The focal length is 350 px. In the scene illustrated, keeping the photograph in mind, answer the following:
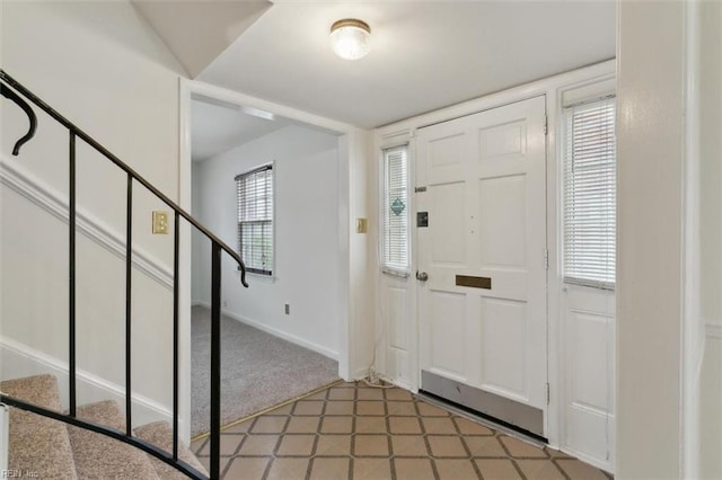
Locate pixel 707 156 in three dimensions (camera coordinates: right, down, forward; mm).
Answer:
(551, -133, 548)

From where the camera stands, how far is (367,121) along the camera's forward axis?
2867mm

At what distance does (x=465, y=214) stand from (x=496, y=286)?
539mm

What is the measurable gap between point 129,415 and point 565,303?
216cm

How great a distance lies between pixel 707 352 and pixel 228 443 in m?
2.30

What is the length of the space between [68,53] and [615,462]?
252cm

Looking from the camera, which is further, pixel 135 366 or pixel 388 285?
pixel 388 285

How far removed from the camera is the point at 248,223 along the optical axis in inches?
189

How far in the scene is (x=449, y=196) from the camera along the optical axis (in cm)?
253

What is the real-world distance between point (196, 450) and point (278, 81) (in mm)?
2275

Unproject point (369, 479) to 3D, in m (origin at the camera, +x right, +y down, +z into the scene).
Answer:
(0.04, 1.24, 1.79)

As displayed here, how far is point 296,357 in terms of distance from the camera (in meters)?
3.53

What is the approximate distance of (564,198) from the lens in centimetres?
202

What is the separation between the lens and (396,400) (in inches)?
104

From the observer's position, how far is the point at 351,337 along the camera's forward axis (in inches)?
117

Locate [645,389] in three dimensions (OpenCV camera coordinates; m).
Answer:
(0.45, 0.24, 0.55)

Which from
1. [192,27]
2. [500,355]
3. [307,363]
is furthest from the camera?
[307,363]

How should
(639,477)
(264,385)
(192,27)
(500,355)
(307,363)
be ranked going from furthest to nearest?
(307,363)
(264,385)
(500,355)
(192,27)
(639,477)

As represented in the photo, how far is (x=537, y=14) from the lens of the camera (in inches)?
59.3

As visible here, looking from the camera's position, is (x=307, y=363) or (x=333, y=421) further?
(x=307, y=363)

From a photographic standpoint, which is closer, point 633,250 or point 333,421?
point 633,250

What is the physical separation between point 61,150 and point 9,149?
0.59 feet

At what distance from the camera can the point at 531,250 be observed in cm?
213
